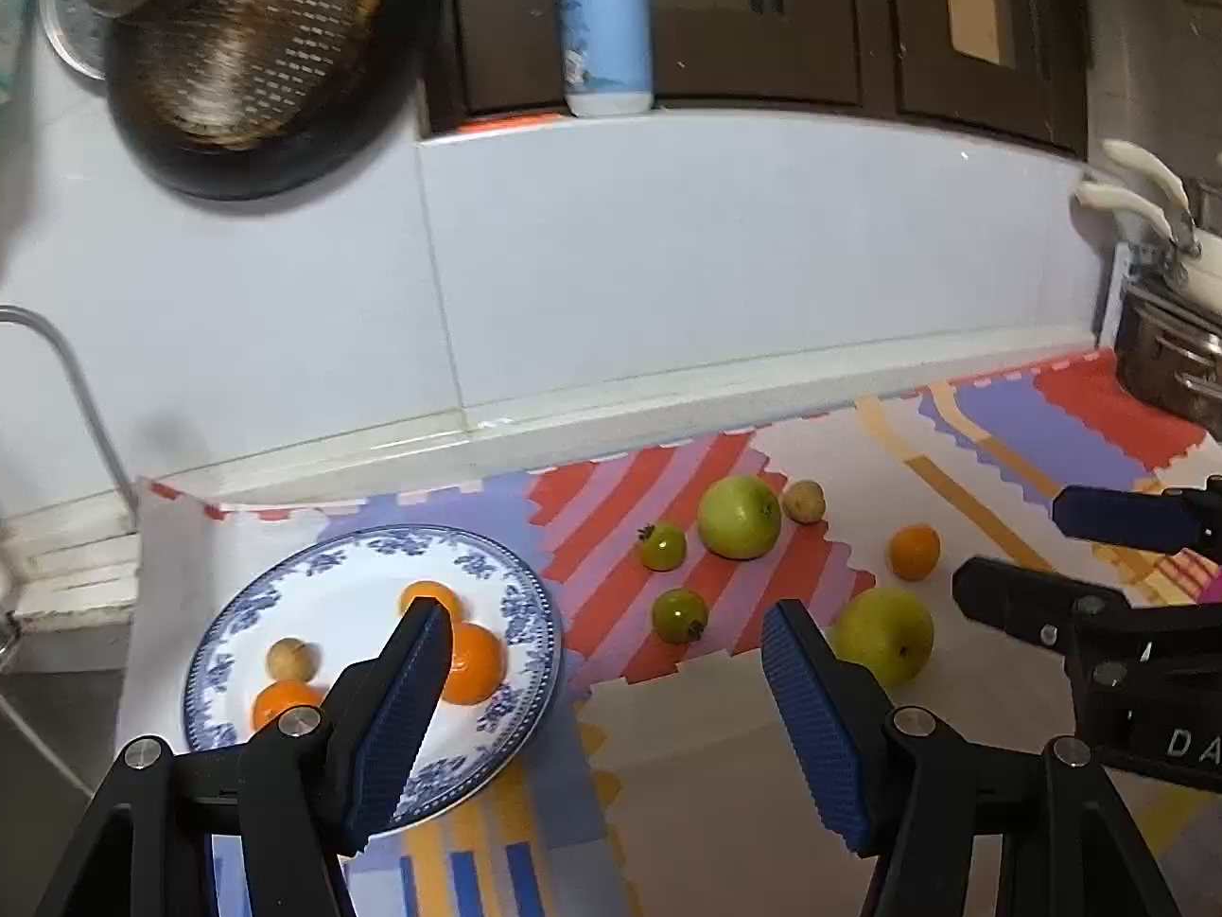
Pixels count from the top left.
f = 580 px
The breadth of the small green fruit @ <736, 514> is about 4.7 cm.
